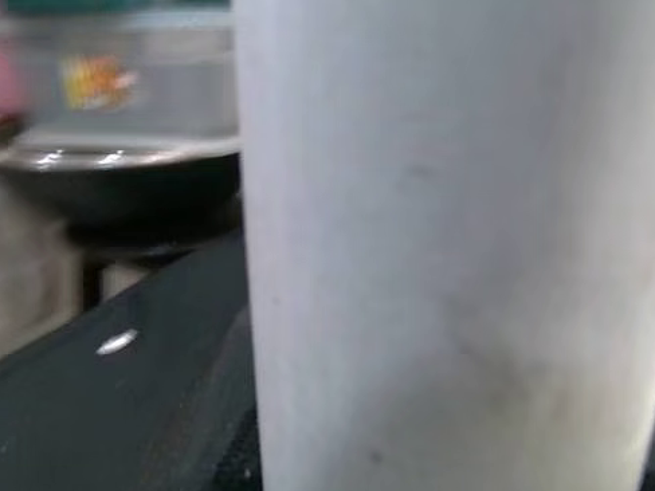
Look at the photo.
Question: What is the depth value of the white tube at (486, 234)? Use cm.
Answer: Looks like 4.8 cm.

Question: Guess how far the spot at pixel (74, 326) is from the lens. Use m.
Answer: 0.396 m, roughly.

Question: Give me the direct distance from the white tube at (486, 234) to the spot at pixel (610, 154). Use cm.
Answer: ~1.2 cm

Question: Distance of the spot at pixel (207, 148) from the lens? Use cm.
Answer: Roughly 58.3 cm.

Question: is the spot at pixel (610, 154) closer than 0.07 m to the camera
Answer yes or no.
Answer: Yes.

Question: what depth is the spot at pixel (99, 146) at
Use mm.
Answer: Roughly 617 mm.

